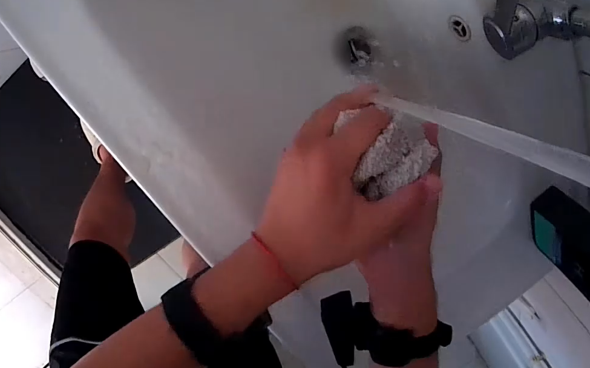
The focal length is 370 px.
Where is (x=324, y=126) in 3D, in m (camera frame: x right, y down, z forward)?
(0.020, -0.039, 0.250)

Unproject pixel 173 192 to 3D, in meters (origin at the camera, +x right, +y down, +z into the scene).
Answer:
(-0.103, 0.006, 0.304)

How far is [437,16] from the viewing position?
0.351m

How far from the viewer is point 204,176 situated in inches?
12.32

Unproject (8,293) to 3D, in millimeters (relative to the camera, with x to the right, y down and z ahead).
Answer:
(-1128, 412, 1106)

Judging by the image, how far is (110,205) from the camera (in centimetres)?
78.4

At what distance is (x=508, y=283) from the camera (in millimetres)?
485

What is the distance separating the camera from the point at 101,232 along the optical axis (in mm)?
680

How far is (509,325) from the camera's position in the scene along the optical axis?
35.82 inches

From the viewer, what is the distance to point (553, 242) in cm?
39.1

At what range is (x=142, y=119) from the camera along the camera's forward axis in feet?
0.910

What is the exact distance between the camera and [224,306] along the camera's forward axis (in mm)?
231
